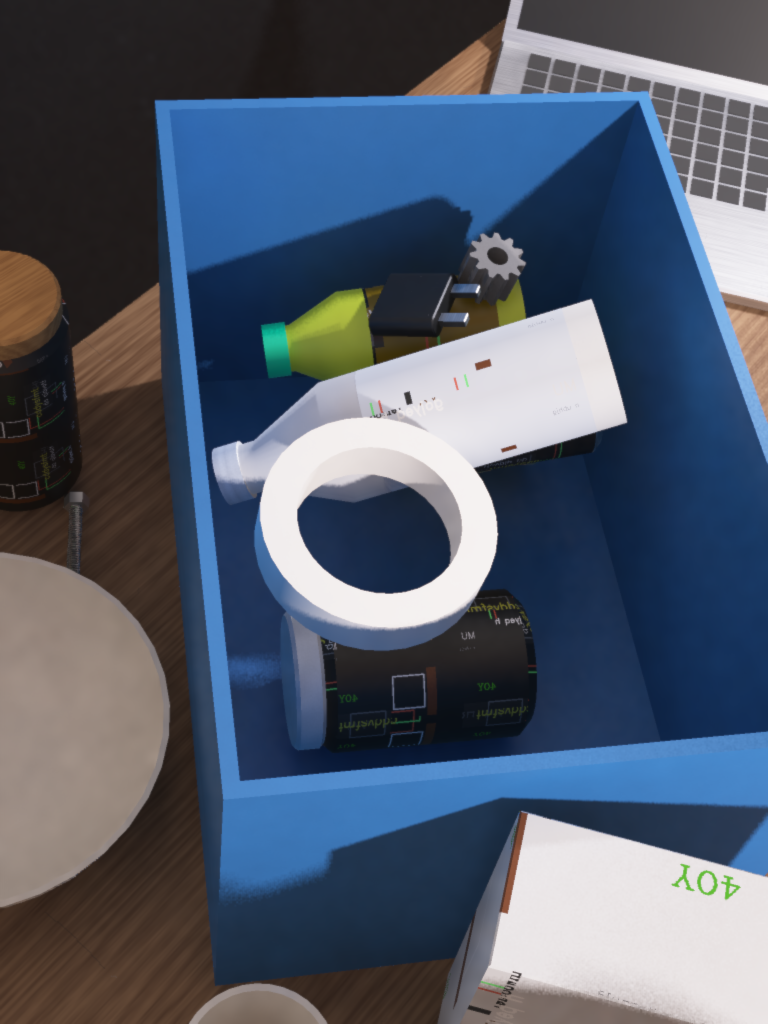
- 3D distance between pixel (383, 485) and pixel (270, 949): 8.9 in
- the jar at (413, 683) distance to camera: 30.1 in
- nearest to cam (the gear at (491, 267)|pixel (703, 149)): the gear at (491, 267)
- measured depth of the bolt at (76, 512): 34.5 in
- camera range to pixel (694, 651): 30.8 in
